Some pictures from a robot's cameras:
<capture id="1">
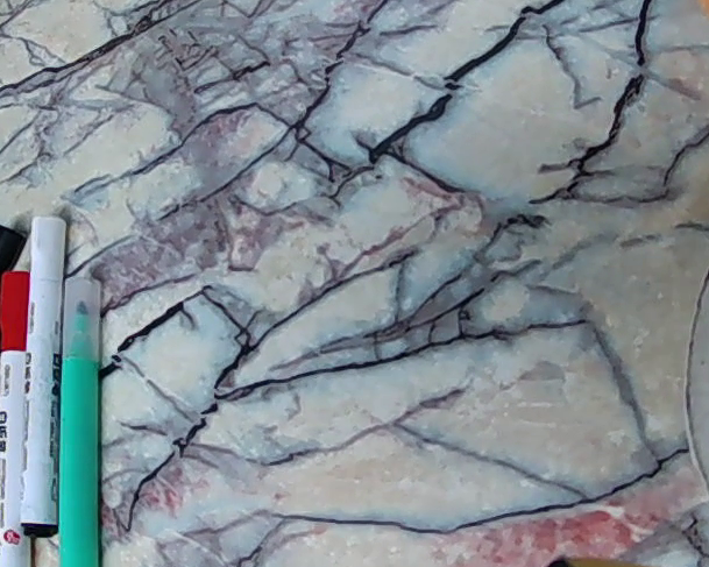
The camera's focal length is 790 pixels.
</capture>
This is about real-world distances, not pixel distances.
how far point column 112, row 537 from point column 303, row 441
Roughly 9.1cm.
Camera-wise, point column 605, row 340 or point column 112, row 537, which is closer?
Point column 605, row 340.
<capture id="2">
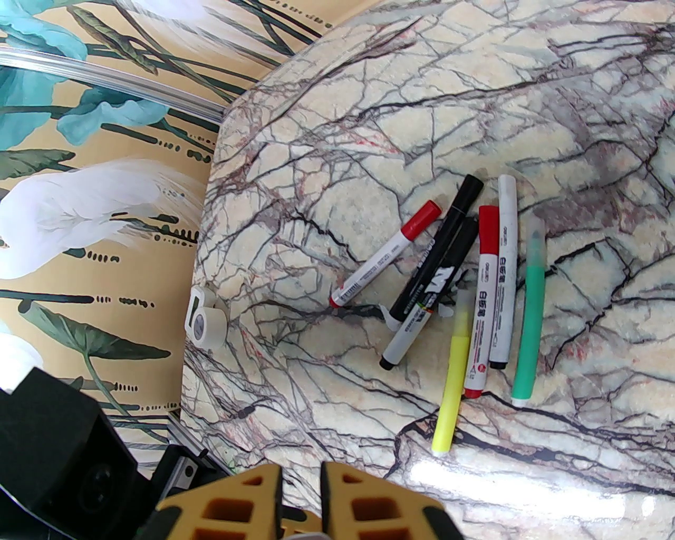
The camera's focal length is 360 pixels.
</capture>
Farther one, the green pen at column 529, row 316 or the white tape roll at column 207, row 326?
The white tape roll.
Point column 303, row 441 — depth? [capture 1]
Roughly 26.1cm.
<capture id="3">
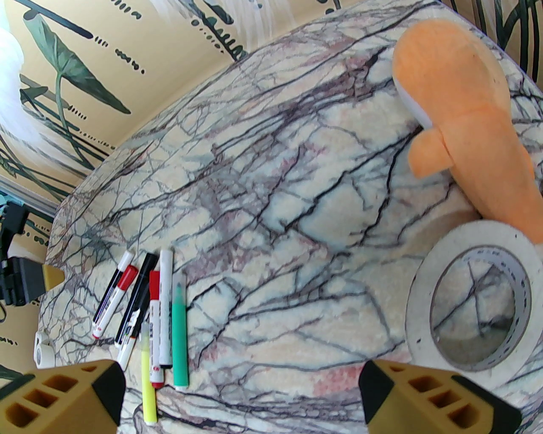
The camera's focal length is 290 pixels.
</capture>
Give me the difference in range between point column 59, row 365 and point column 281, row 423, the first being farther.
Roughly 25.4cm.
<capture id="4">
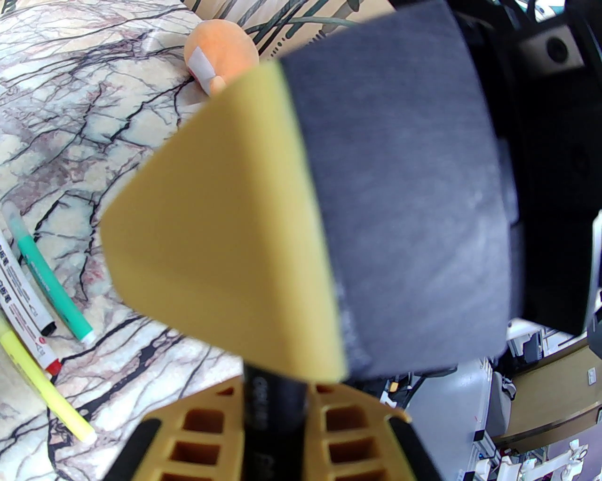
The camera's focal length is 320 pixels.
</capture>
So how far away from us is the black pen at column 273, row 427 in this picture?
Roughly 5.5cm.
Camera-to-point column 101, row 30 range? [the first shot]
Roughly 37.3cm.
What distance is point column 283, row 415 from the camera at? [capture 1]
Roughly 26.8cm.
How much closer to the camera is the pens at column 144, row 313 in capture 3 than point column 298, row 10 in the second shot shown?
12.2cm.
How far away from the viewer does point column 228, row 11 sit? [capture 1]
Roughly 33.3cm.
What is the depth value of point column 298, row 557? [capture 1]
Roughly 24.9cm.
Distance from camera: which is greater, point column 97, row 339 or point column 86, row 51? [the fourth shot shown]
Point column 86, row 51.
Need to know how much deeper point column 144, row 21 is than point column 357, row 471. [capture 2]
Roughly 39.1cm.
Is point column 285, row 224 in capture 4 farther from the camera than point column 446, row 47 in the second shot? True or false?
False.
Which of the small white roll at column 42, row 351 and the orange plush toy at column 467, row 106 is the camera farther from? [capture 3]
The small white roll.
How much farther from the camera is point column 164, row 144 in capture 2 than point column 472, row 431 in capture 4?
26.2cm.
